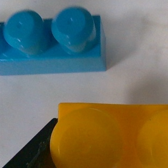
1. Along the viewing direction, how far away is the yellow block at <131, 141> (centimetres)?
The yellow block at <131, 141> sits about 8.8cm away.
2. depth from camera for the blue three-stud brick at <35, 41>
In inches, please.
Depth: 5.5in.
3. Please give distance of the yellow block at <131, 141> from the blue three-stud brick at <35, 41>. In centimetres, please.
Looks like 8.8cm.
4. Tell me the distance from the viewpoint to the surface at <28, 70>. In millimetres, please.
Looks like 181mm.
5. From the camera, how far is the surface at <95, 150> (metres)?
Looks like 0.075m.
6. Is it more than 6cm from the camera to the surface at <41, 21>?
yes
